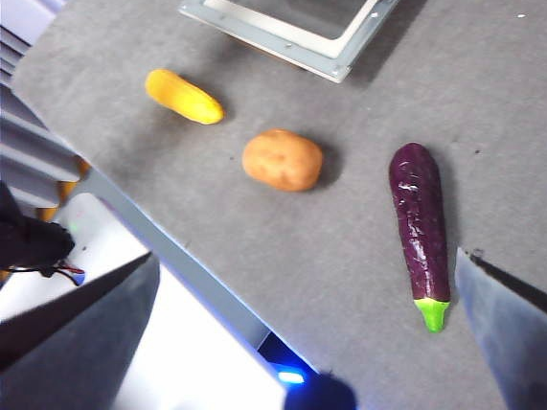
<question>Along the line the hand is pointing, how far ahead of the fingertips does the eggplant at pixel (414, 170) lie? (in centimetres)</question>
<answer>25.3 cm</answer>
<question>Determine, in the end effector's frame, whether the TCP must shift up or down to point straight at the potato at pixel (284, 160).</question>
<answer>down</answer>
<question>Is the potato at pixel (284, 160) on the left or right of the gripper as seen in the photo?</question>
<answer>left</answer>
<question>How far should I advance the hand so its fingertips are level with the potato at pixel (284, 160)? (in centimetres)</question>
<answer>29.3 cm</answer>
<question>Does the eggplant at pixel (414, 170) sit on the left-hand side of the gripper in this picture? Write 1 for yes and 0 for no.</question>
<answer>0</answer>
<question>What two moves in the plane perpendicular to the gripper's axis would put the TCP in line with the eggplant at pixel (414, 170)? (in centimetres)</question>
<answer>right 9.2 cm and down 6.2 cm</answer>
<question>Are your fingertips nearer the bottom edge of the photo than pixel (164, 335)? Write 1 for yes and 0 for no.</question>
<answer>0</answer>
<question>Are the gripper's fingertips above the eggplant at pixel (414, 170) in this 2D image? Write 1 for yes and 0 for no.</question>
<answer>0</answer>
